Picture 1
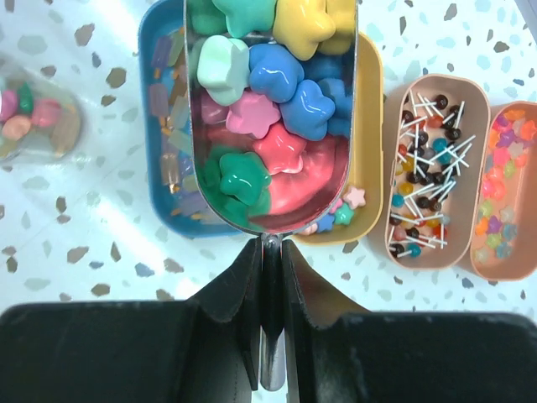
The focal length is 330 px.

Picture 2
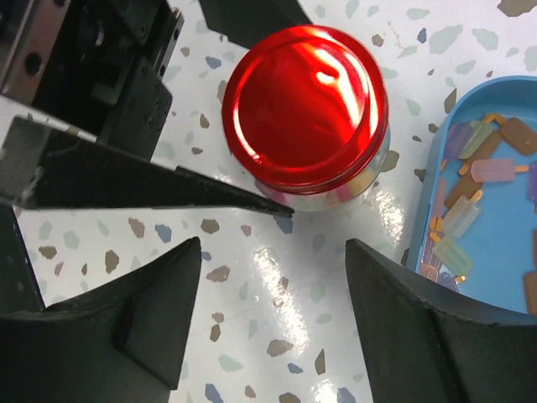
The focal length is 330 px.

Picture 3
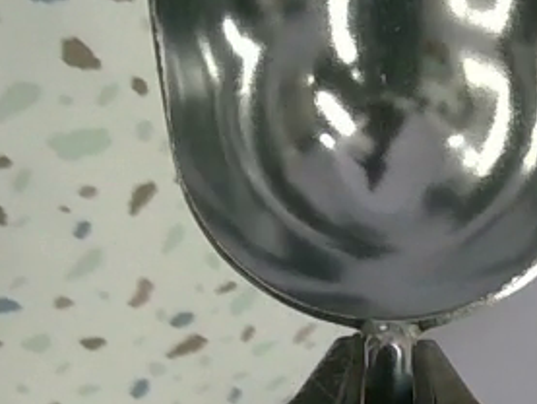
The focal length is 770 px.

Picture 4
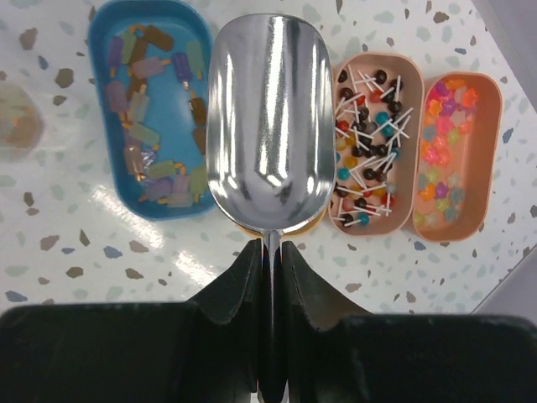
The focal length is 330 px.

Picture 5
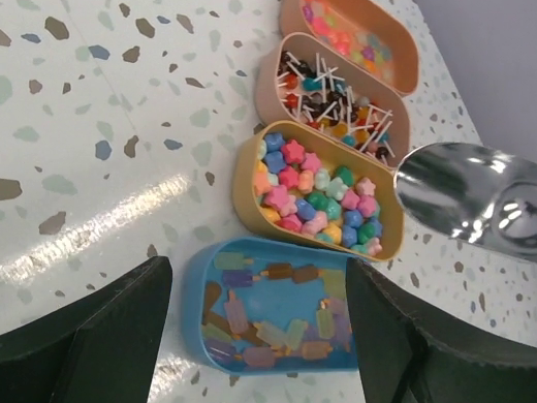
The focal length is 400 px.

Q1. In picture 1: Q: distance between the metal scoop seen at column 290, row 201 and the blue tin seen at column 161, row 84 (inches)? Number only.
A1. 8.3

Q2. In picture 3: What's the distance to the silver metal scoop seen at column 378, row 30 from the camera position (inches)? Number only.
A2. 4.4

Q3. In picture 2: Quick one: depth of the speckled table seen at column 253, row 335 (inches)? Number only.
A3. 10.0

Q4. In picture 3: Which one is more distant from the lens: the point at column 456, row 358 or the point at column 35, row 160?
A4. point at column 456, row 358

